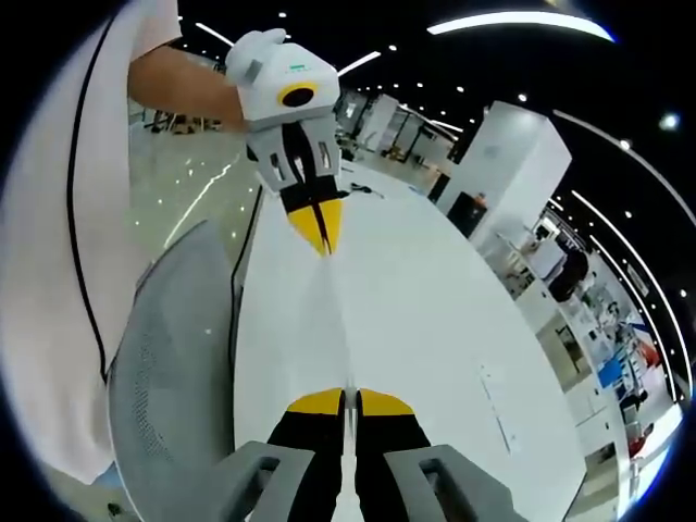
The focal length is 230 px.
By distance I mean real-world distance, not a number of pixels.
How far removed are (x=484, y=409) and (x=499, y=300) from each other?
2.035 ft

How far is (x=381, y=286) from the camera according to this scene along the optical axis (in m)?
0.607

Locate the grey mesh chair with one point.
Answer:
(174, 359)

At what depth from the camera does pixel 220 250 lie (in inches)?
15.11

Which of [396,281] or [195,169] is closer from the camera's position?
[396,281]

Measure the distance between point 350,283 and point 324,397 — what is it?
18.91 inches

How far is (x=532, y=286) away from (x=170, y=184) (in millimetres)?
4687

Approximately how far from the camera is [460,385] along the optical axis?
45.3 centimetres

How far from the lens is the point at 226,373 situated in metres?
0.313

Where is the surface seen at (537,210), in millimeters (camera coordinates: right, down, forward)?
(2514, -912, 2189)

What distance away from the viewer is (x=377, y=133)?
497.2 centimetres

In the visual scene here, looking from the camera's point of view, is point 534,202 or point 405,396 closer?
point 405,396

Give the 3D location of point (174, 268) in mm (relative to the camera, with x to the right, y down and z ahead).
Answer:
(-247, -15, 257)

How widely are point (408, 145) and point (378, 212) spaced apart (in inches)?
212.27

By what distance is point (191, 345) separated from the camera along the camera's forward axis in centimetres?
26.2

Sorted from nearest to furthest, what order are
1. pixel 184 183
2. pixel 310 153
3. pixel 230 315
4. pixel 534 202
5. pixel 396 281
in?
1. pixel 310 153
2. pixel 230 315
3. pixel 396 281
4. pixel 534 202
5. pixel 184 183

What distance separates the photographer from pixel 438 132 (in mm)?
4680

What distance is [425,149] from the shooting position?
16.768 feet
